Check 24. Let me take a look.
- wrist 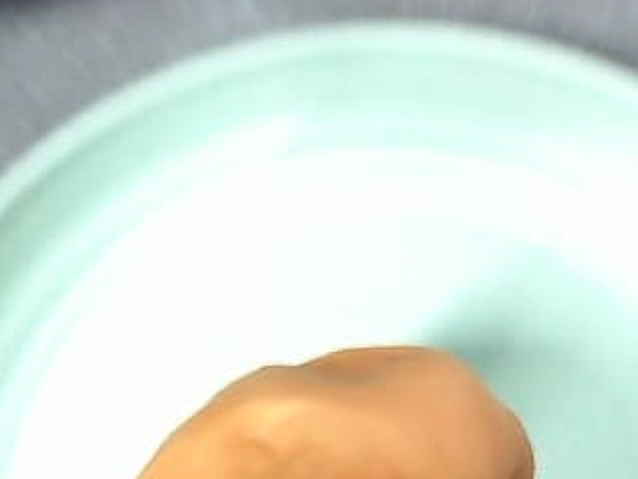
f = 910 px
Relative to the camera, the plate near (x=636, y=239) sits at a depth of 17.4 cm.
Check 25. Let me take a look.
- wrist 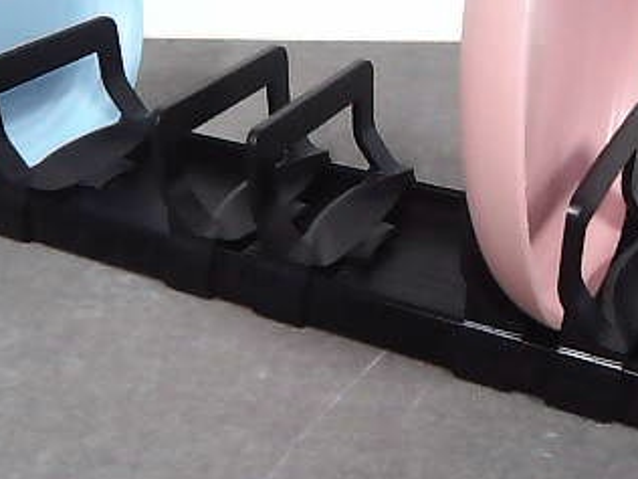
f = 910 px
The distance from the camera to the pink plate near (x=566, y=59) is 38.2 cm.
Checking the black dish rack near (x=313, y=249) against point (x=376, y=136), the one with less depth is the black dish rack near (x=313, y=249).
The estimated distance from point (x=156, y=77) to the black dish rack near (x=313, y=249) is 30.8 cm.
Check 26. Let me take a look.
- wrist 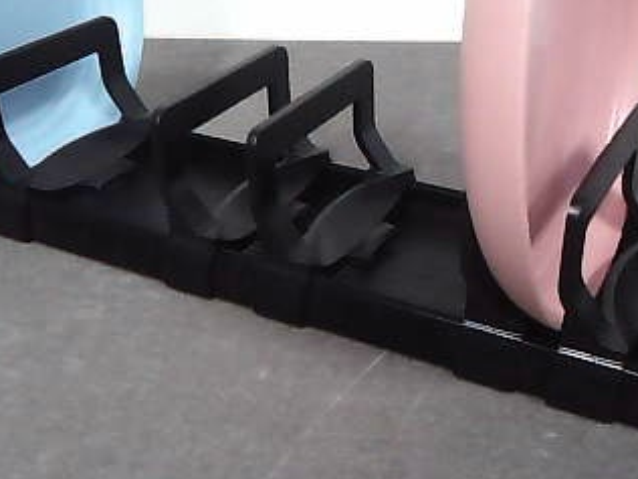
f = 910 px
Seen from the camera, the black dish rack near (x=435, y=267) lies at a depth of 41.0 cm.
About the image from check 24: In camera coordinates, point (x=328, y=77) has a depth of 18.1 cm.
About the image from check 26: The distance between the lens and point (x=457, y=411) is 32.7 cm.
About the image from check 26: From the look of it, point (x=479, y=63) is 26.2 cm from the camera.
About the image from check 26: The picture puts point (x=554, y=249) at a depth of 35.6 cm.
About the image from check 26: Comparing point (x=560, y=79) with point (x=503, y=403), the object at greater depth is point (x=560, y=79).
